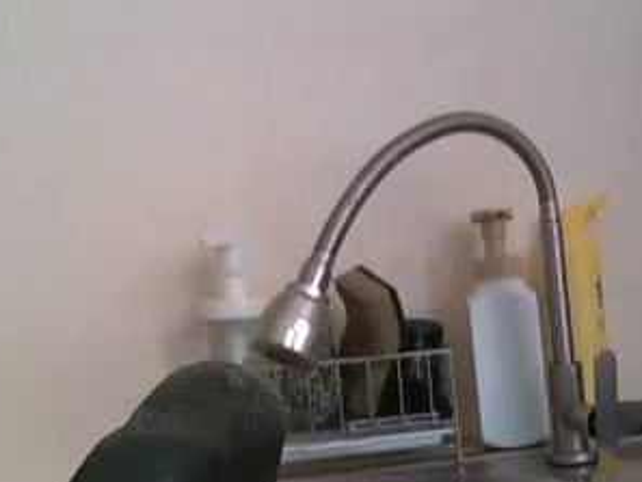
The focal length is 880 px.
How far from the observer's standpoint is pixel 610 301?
720 millimetres

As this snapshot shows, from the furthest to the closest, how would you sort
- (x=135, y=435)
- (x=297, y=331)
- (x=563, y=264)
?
1. (x=563, y=264)
2. (x=297, y=331)
3. (x=135, y=435)

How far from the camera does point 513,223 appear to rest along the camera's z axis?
713 mm

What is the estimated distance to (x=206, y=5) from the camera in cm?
73.3

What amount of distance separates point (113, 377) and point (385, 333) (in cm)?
22.3

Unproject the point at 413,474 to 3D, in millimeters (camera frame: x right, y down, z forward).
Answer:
(66, 169, 622)

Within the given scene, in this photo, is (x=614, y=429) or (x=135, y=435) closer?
(x=135, y=435)

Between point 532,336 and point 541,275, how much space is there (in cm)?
5.3

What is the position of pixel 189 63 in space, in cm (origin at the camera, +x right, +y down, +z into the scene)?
(-10.2, -13.9, 73.0)

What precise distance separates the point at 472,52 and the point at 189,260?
291 millimetres

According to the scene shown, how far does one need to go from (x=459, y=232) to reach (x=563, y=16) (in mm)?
218

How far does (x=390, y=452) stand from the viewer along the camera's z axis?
2.113 feet

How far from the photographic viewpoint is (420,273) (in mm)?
718

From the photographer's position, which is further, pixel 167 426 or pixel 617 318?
pixel 617 318

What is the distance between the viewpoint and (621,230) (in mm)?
729

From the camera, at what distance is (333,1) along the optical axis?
0.740 m

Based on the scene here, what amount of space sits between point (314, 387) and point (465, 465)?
0.126 m

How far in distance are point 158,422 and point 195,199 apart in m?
0.648

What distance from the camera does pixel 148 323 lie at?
714 mm

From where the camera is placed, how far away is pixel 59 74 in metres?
0.729

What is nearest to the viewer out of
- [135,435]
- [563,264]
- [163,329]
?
[135,435]

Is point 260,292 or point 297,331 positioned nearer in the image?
point 297,331

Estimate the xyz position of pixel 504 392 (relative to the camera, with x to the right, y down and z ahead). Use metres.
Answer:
(0.139, 0.115, 0.652)
